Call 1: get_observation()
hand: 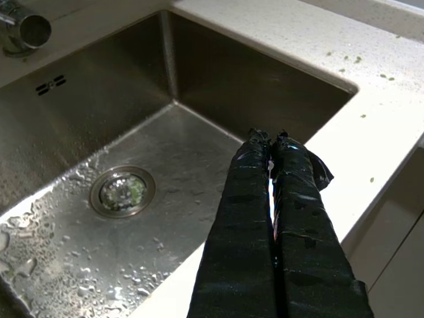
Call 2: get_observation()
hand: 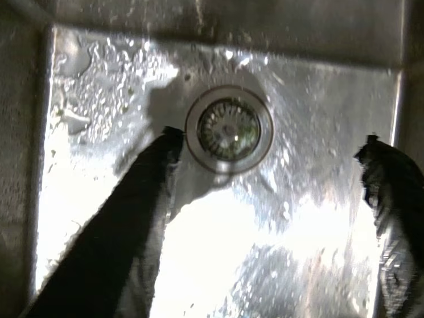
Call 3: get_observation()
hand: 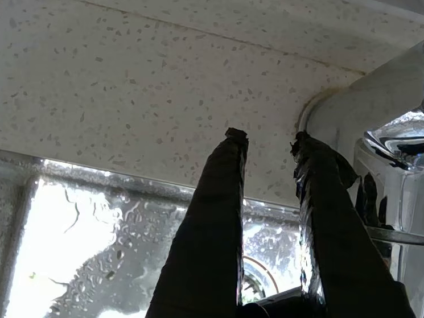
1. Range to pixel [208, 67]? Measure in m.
0.229 m.
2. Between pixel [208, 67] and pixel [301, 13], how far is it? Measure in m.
0.062 m.
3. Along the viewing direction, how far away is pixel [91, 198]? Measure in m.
0.428 m.
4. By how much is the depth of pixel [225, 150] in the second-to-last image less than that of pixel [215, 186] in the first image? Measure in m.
0.155 m.
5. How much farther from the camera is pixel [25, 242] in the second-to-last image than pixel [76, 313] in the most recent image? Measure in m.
0.072 m.
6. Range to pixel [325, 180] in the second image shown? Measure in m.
0.511 m.
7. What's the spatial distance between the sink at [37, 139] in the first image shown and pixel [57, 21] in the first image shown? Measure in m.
0.200 m.
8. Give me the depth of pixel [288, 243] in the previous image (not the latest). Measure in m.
0.515 m.
